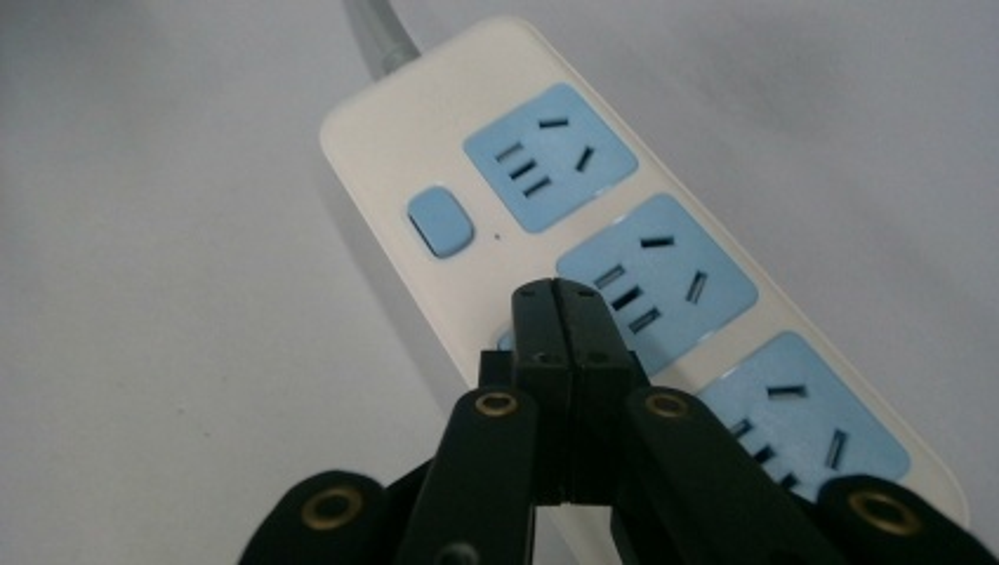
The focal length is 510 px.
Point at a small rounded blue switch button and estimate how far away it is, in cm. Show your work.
Location: (437, 220)
Endpoints: (420, 236), (460, 207)
Span in the image = sqrt((460 - 420)^2 + (236 - 207)^2) = 49 px
Actual span: about 1.2 cm
Distance from the camera = focal length * actual span / span in the image = 510 * 1.2 / 49 = 12.5 cm
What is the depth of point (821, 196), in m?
0.150
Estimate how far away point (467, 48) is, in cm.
14.6
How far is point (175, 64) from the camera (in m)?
0.198
